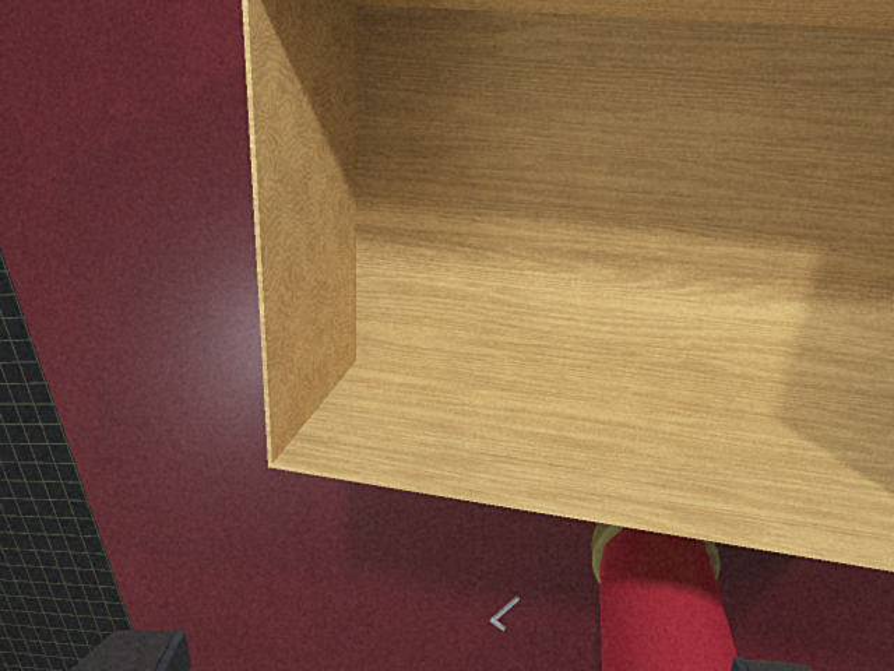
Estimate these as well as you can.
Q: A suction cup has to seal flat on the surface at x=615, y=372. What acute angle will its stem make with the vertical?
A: Roughly 0°
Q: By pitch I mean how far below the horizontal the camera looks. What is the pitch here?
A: Roughly 66°
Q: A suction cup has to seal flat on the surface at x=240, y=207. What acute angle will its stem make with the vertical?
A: Roughly 0°
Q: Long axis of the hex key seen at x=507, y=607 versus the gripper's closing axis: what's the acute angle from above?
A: Roughly 55°
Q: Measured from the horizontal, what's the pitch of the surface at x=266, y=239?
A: Roughly 88°
